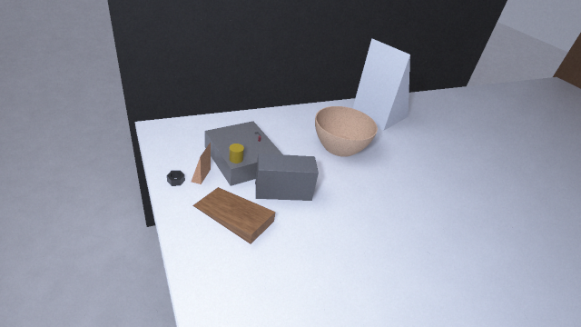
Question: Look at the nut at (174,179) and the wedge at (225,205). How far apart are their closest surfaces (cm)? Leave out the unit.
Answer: 4.8

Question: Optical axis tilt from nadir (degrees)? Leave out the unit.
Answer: 52

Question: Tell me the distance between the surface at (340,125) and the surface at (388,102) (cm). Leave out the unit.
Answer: 12.1

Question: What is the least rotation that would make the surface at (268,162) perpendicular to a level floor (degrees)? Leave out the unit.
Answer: 90

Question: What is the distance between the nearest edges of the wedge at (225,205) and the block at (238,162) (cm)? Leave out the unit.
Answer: 1.6

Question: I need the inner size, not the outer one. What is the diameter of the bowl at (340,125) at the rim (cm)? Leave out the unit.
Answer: 12.4

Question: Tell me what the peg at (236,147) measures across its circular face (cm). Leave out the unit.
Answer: 2.5

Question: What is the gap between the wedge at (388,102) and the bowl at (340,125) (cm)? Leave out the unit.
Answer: 7.6

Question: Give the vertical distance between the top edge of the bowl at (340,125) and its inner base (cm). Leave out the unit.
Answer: 5.7

